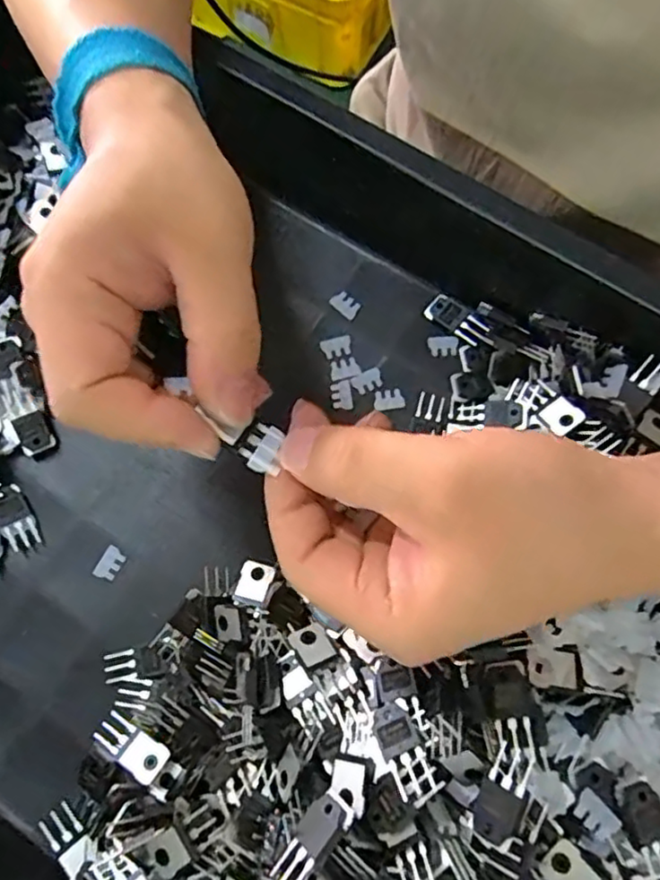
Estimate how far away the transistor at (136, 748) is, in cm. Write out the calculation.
Edge pixels: (100, 723), (161, 772)
Real span ≈ 3.4 cm
Apparent span = √((161 - 100)² + (772 - 723)²) = 78 px
Focal length ≈ 630 px
Distance from the camera = focal length × real span / apparent span = 630 × 3.4 / 78 = 27.5 cm
